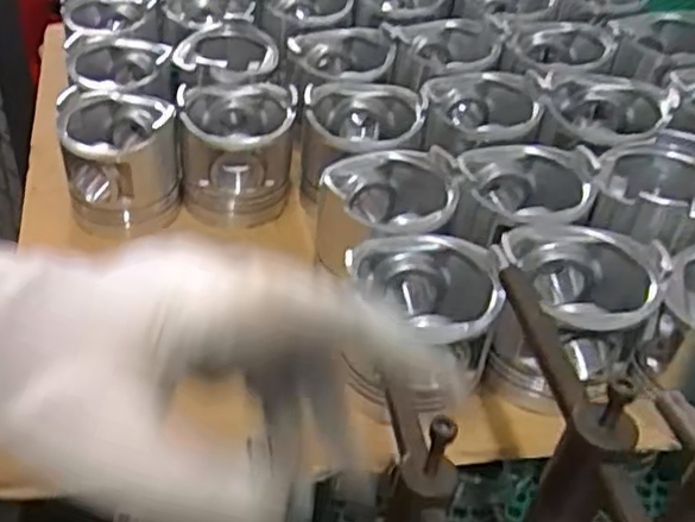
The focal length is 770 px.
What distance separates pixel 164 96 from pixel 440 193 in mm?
219

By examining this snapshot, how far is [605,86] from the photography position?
64.0 cm

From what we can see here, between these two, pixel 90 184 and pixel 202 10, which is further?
pixel 202 10

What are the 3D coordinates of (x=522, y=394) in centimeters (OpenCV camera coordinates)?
(9.8, 7.7, 47.5)

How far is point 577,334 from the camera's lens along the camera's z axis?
1.428 ft

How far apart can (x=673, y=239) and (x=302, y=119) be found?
0.24 metres

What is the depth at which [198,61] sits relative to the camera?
23.34 inches

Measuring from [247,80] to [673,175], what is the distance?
0.996 ft

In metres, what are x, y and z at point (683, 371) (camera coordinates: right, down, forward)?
(0.179, 0.060, 0.464)

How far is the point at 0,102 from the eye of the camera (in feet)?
3.87

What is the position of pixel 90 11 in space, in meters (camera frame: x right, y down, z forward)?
(-0.241, -0.236, 0.694)

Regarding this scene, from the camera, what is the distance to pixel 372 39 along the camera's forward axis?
0.65 m

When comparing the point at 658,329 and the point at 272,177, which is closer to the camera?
the point at 658,329

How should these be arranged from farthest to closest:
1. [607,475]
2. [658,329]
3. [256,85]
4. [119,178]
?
[256,85] → [119,178] → [658,329] → [607,475]

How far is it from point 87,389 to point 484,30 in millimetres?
556

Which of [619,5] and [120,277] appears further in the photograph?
[619,5]

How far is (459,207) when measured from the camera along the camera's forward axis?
0.51 m

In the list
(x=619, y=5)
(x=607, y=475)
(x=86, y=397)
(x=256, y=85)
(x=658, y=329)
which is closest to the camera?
(x=86, y=397)

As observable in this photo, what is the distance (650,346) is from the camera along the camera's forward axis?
47.3 cm

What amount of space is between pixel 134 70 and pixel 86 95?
6.8 cm

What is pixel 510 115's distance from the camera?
0.62 meters

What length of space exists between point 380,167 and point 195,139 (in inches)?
5.09

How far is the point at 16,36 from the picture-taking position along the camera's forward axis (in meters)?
1.10
